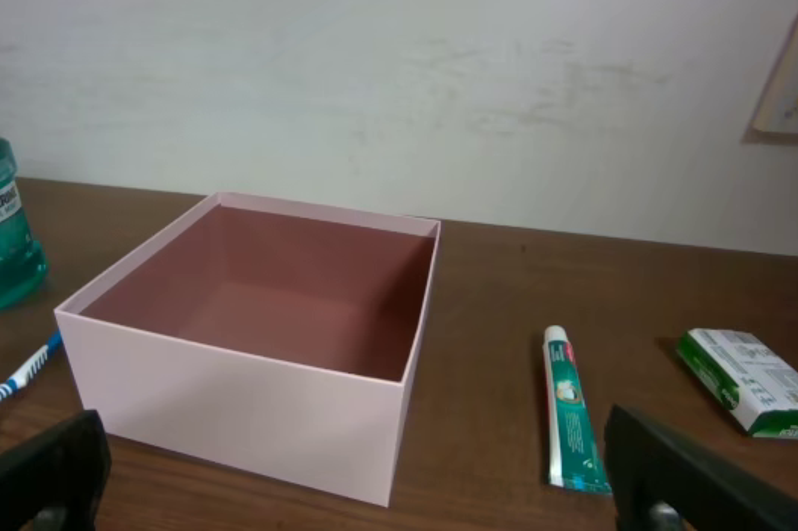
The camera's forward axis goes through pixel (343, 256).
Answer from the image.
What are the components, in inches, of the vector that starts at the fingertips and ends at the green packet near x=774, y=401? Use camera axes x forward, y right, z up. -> (8.7, 11.0, -2.3)
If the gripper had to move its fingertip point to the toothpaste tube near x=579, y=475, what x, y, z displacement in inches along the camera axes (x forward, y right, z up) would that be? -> (7.4, 5.4, -3.6)
